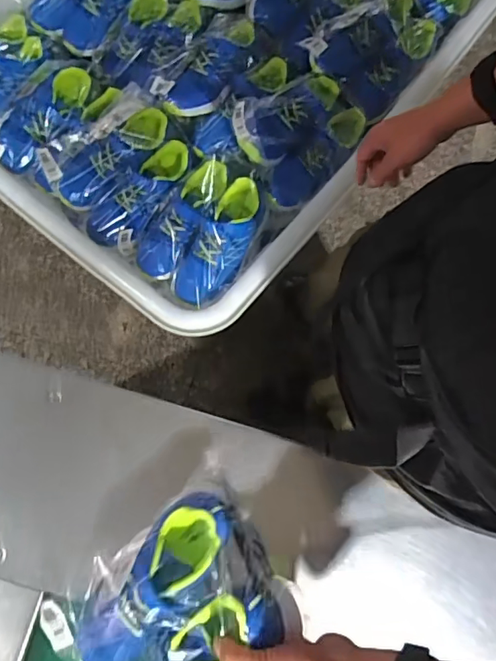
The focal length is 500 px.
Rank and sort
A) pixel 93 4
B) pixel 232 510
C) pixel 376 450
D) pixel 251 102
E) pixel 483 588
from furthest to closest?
pixel 93 4
pixel 251 102
pixel 483 588
pixel 232 510
pixel 376 450

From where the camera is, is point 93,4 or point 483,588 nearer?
point 483,588

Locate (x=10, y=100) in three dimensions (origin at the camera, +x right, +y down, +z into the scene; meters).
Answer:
(-0.397, -0.386, 0.783)

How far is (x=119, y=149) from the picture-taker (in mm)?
743

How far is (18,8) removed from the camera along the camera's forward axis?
0.845m

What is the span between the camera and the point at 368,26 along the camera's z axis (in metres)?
0.834

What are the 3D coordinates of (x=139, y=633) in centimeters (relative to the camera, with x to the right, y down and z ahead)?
(-11.3, 30.3, 53.3)

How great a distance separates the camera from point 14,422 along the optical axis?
0.621m

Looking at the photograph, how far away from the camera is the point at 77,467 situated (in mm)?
621

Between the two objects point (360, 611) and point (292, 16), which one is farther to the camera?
point (292, 16)

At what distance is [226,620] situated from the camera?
527 mm

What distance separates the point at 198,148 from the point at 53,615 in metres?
0.671

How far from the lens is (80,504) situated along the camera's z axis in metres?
0.615

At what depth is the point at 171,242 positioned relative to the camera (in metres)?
0.758

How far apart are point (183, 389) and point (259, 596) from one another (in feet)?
2.920

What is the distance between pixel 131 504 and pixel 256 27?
791mm

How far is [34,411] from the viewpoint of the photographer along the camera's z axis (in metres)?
0.627

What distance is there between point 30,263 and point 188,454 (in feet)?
3.250

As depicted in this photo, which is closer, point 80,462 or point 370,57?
point 80,462

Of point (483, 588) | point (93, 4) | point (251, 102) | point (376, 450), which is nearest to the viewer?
point (376, 450)

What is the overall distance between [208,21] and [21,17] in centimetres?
33.1

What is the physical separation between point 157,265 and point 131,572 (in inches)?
16.66

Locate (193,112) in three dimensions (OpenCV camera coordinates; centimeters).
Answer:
(-9.3, -36.2, 79.6)
